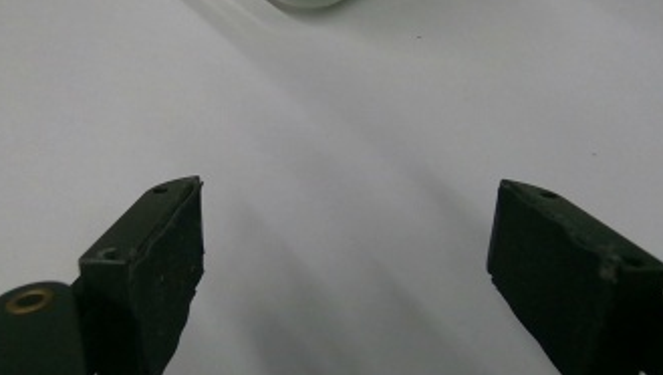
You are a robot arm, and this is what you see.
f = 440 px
<question>Is the surface at x=424, y=210 less than 10cm away from where the picture was taken? True or false?</question>
<answer>False</answer>
<question>Is the surface at x=146, y=230 less than 3cm away from where the picture was taken? True or false?</question>
<answer>False</answer>
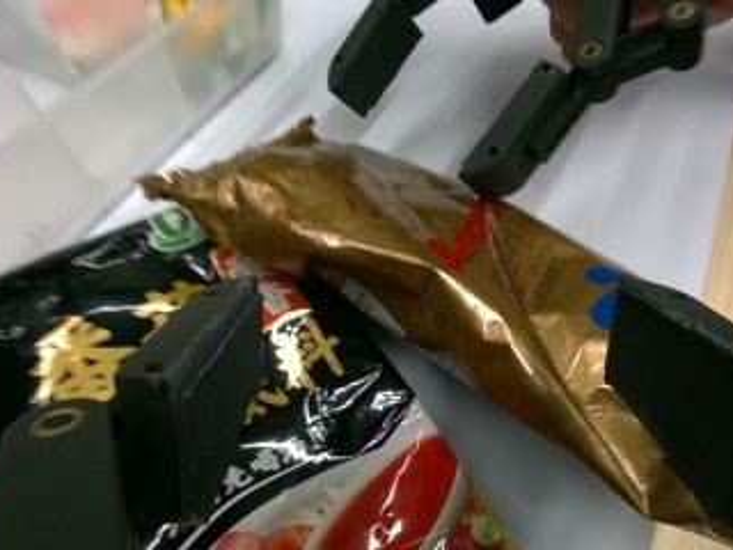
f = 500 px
<question>Is the gold packet at x=456, y=276 less than 5cm away from where the picture was taken? True or false?</question>
<answer>False</answer>
<question>Is the surface at x=115, y=246 less than 8cm away from where the picture was taken? True or false?</question>
<answer>False</answer>
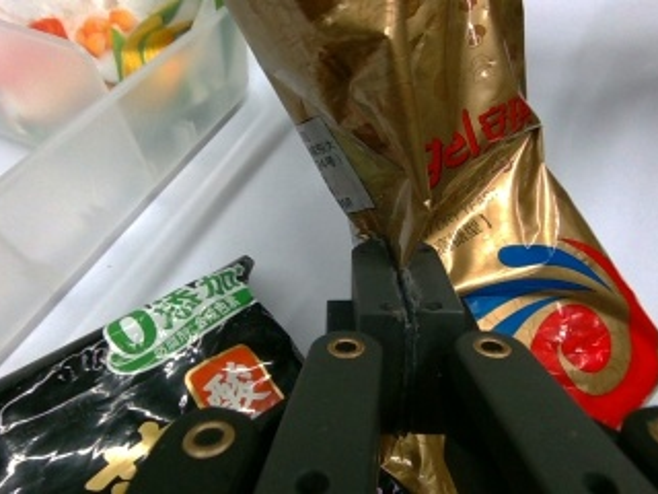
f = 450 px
<question>Is the black packet at x=110, y=379 less than 16cm away from where the picture was taken? True or false?</question>
<answer>True</answer>
<question>Is the surface at x=144, y=414 less than 20cm away from where the picture was taken? True or false?</question>
<answer>True</answer>
